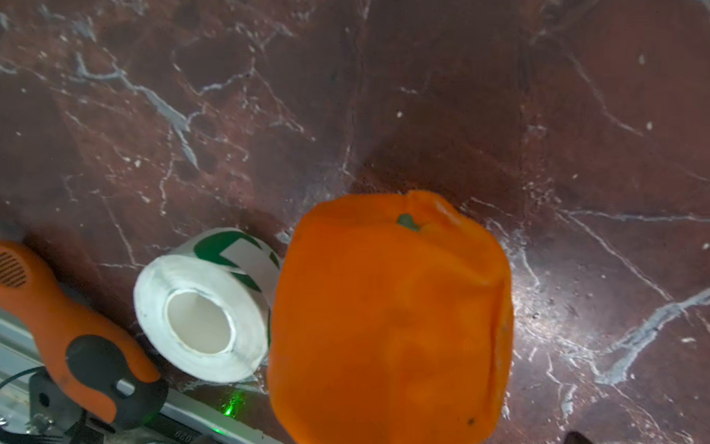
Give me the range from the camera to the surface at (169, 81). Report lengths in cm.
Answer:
~14 cm
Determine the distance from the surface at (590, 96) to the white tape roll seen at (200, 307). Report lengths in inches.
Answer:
~6 in
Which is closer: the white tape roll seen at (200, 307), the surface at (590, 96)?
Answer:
the surface at (590, 96)
